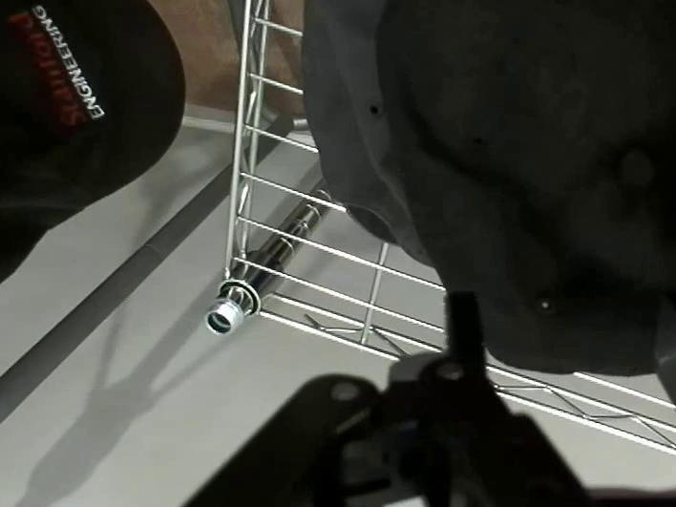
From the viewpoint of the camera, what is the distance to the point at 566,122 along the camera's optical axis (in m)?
0.244

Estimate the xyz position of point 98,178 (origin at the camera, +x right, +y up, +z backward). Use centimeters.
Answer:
(-13.8, 4.4, -44.2)

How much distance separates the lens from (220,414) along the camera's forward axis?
0.808m

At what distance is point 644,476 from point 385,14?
0.625 metres

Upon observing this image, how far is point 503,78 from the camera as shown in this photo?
0.810 ft

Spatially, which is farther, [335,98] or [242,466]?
[335,98]

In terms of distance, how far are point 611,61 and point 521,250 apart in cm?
7.3

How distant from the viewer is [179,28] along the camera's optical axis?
4.834 ft

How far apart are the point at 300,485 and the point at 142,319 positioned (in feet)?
2.943

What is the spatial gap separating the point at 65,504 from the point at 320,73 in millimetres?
569

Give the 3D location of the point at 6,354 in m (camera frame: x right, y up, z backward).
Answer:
(-0.391, -0.123, -0.908)

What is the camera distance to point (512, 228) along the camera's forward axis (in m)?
0.254

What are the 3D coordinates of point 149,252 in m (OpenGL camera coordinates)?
(-0.206, 0.000, -0.824)

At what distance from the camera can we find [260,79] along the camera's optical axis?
0.390 meters

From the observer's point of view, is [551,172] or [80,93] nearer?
[551,172]

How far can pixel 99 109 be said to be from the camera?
448 mm

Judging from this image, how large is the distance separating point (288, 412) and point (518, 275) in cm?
15.7

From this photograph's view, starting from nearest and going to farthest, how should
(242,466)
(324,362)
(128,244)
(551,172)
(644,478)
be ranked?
(242,466) < (551,172) < (644,478) < (324,362) < (128,244)

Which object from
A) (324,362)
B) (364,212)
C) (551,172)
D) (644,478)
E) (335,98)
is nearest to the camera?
(551,172)

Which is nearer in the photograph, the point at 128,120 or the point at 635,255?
the point at 635,255

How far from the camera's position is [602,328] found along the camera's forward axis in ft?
0.771

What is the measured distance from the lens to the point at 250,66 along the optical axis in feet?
1.268

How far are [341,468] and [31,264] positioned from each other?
3.442 ft
